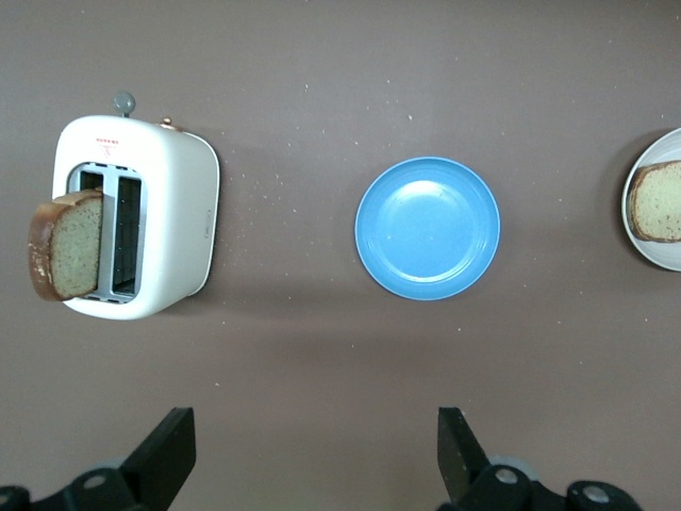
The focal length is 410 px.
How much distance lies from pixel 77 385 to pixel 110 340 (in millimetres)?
98

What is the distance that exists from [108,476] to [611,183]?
0.660 meters

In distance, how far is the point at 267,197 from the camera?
592mm

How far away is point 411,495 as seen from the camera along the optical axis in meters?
0.658

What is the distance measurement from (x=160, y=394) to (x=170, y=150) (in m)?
0.400

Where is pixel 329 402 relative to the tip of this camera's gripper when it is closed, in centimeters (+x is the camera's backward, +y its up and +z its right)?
(-47.4, -15.9, -1.3)

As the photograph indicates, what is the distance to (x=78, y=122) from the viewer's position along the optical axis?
42.7 centimetres

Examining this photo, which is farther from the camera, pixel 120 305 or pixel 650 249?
pixel 650 249

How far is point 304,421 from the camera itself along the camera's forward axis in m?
0.645

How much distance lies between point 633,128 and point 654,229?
142 millimetres

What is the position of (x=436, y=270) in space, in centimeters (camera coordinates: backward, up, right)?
(-59.1, -1.5, 13.3)

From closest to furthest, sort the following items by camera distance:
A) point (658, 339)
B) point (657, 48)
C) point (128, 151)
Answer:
point (128, 151), point (657, 48), point (658, 339)

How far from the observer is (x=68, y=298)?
0.411 m

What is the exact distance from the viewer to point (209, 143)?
1.911 feet

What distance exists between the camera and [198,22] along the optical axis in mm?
559

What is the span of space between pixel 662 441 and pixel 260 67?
2.678 feet

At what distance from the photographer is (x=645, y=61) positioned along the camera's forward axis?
21.57 inches

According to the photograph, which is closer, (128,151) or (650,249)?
(128,151)

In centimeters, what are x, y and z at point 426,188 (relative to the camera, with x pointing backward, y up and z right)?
(-57.4, 9.9, 11.4)

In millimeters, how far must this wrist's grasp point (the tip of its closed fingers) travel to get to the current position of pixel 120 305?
373

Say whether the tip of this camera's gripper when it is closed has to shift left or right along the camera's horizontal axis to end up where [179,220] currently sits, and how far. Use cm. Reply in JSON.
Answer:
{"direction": "left", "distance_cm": 17.6}

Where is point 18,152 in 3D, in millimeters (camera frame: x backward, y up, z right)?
(-592, 156, -472)

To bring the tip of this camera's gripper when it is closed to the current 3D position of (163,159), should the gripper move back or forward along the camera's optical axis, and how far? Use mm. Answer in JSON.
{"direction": "forward", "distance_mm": 269}

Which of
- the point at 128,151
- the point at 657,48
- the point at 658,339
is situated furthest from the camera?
the point at 658,339

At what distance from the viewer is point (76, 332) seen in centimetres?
63.3

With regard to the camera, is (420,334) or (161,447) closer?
(161,447)

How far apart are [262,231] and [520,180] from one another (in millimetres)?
375
